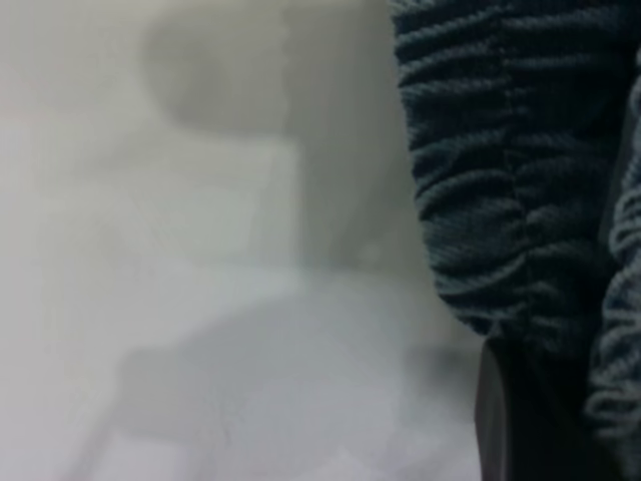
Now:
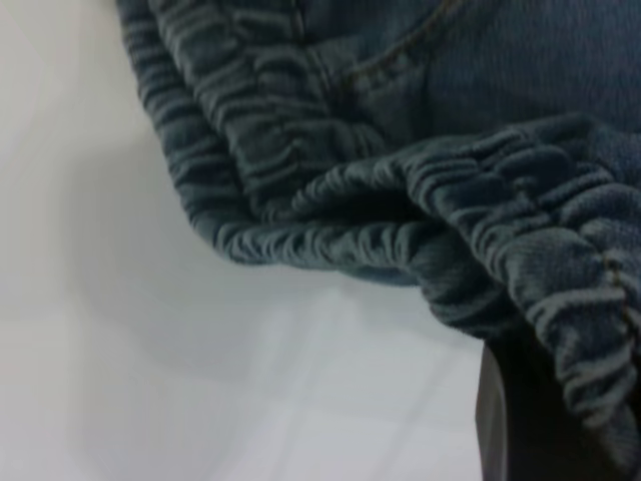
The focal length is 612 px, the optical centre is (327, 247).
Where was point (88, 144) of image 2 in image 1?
out of view
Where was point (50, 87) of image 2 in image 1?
out of view
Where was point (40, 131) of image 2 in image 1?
out of view
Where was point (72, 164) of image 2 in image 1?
out of view
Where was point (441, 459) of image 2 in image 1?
out of view
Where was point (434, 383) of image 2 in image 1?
out of view
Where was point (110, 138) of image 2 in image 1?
out of view
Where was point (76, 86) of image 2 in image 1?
out of view
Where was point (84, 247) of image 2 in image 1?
out of view
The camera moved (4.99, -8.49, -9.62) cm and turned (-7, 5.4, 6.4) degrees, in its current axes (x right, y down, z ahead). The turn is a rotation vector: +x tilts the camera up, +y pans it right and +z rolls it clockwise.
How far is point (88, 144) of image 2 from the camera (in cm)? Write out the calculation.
Same point in image 1: out of view, so can't triangulate
Estimated depth ~ 21.0 cm
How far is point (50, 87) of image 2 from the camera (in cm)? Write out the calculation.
Same point in image 1: out of view, so can't triangulate
Estimated depth ~ 20.2 cm
